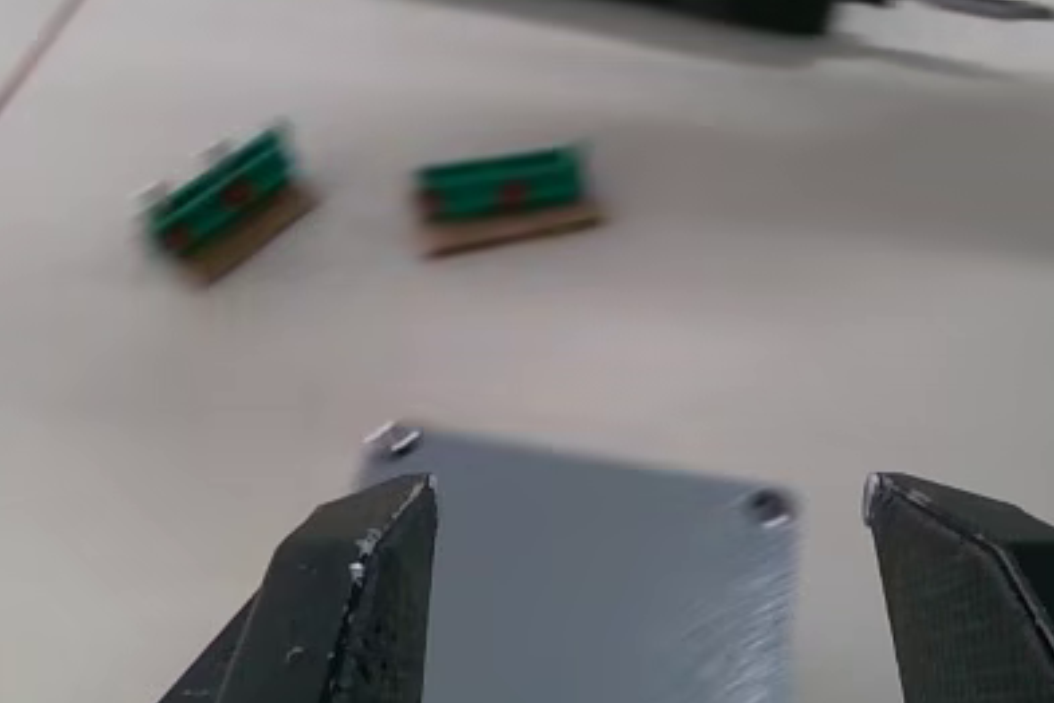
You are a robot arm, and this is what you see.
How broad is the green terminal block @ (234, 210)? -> About 24 mm.
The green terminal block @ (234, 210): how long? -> I'd guess 45 mm.
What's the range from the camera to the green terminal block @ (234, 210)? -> Its depth is about 283 mm.
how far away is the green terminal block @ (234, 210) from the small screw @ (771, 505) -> approx 175 mm
